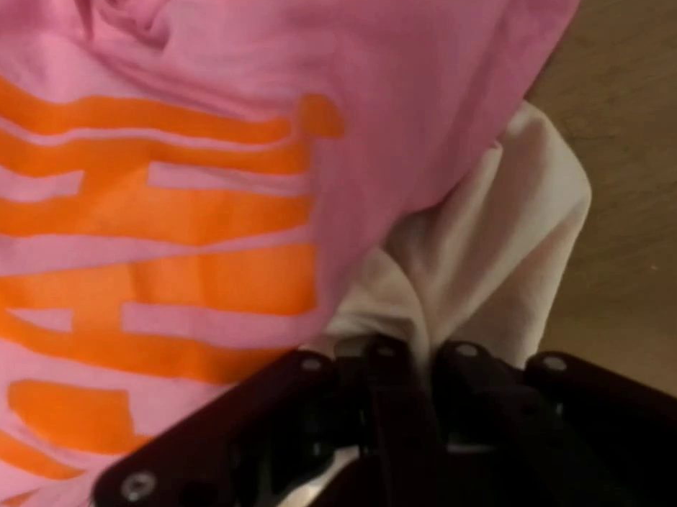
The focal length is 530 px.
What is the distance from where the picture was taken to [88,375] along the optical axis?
17.0 cm

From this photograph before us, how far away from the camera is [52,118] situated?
7.06 inches

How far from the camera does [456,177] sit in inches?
6.14

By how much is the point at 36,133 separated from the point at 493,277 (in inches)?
6.31

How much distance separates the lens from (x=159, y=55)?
173mm

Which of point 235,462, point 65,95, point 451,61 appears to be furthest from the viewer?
point 65,95

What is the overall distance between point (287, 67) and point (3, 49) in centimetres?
10.6

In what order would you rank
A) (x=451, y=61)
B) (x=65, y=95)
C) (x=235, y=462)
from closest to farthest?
(x=235, y=462), (x=451, y=61), (x=65, y=95)

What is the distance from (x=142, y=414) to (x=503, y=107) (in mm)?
146

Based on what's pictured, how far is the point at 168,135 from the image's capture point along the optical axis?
0.561 feet

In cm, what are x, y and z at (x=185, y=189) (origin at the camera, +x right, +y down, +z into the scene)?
(-4.9, -2.1, 16.6)

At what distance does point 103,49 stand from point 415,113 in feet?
0.36

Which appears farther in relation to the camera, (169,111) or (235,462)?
(169,111)

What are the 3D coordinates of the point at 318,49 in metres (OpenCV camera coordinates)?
(-0.006, -0.063, 0.164)

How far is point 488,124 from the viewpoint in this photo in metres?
0.16

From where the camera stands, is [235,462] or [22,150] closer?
[235,462]

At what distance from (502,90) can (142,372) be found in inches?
5.54

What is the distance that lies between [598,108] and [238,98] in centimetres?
10.9

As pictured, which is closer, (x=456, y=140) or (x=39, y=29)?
(x=456, y=140)

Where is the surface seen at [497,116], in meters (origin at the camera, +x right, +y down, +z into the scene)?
(0.046, -0.040, 0.158)

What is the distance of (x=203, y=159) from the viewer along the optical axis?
16.8 cm

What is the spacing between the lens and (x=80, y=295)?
0.17 metres

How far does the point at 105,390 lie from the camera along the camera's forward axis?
16.8cm
